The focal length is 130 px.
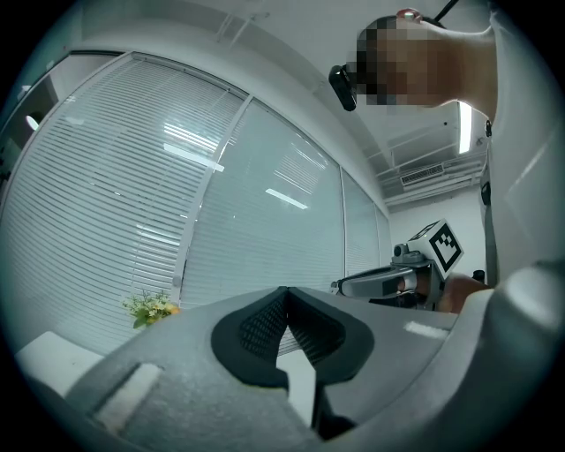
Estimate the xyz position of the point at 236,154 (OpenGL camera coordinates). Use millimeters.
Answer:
(-237, 358, -613)

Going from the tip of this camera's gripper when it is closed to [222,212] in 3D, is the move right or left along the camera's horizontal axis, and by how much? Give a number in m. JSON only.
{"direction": "left", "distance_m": 0.259}

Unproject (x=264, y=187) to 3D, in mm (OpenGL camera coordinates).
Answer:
(-96, 196, -677)

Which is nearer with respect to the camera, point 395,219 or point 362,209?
point 362,209

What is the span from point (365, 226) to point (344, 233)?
0.575 m

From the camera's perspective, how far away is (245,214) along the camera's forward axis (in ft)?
1.939

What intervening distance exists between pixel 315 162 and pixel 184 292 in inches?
46.03

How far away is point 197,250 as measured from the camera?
17.53 inches

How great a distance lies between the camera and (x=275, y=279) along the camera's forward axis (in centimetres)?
61.6

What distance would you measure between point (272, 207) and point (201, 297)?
20.38 inches

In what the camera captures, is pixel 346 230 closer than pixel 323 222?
No

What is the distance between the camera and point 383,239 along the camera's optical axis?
1871 mm

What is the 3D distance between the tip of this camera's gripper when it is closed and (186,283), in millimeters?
484

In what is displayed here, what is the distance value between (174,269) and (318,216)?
833mm

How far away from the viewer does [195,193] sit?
0.472m

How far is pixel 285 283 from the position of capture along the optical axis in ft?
2.104

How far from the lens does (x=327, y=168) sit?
1.124 meters

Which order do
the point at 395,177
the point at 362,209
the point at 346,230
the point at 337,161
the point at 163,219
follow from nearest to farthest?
1. the point at 163,219
2. the point at 346,230
3. the point at 337,161
4. the point at 362,209
5. the point at 395,177

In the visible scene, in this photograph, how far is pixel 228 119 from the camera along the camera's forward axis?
24.40 inches

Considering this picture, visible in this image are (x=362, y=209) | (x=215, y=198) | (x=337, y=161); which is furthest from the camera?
(x=362, y=209)

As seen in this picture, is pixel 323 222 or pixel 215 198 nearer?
pixel 215 198

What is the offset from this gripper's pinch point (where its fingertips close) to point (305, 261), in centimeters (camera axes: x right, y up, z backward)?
(12.5, -15.9, -63.8)

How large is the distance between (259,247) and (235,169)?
389 millimetres

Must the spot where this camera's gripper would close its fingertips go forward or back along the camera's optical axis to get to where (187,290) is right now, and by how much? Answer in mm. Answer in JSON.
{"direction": "forward", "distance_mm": 284}

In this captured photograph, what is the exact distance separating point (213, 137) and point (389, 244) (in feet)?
9.823

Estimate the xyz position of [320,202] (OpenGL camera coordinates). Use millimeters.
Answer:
(278, 165, -945)

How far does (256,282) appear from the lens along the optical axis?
55.9 cm
